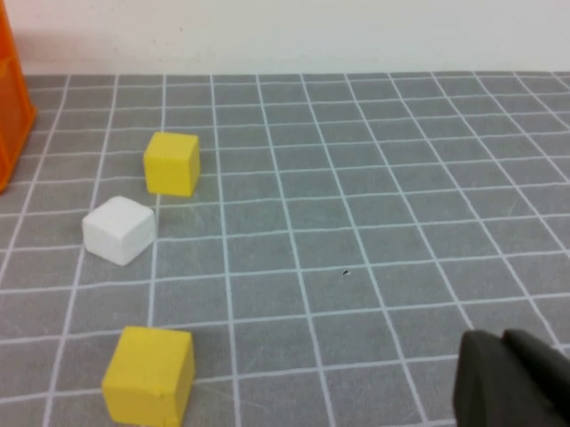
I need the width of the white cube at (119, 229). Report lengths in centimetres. 5.0
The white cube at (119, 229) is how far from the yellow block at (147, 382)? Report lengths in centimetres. 13.6
